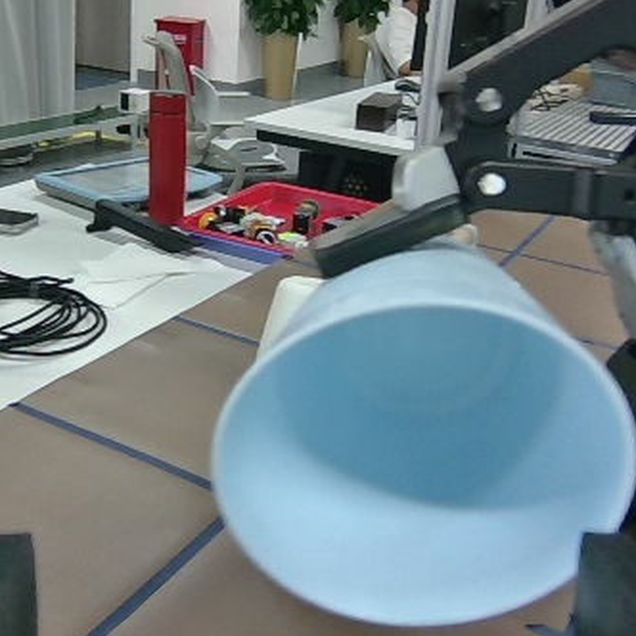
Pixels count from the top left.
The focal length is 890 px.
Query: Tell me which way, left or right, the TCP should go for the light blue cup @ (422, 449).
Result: right
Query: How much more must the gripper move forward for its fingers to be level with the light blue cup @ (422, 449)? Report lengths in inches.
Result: about 2.8 in
